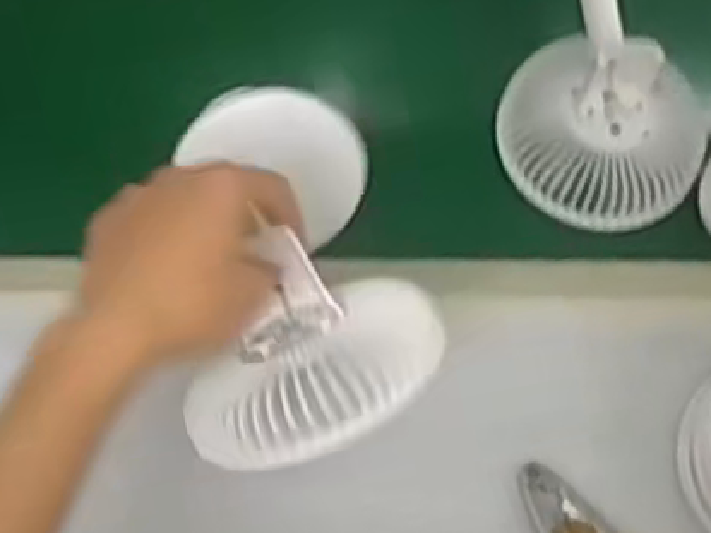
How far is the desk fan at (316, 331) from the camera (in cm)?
58.9
